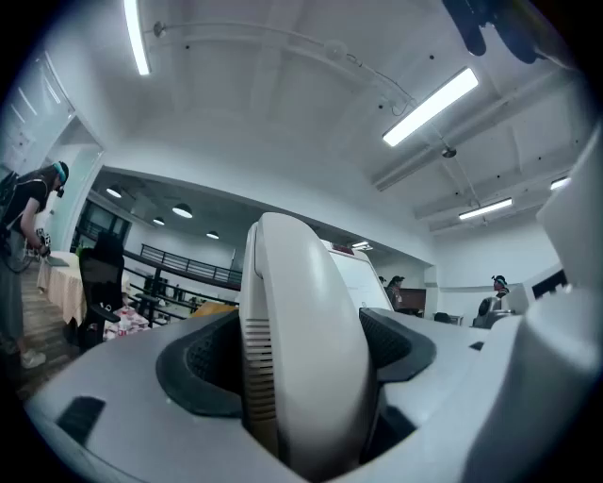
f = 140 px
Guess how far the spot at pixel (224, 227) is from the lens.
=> 260.9 in
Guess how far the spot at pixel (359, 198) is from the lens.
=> 102.5 in
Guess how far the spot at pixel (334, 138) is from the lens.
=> 87.2 in
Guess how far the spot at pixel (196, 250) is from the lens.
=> 238.9 in
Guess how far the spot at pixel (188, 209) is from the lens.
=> 114.7 in
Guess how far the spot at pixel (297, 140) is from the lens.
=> 92.2 in
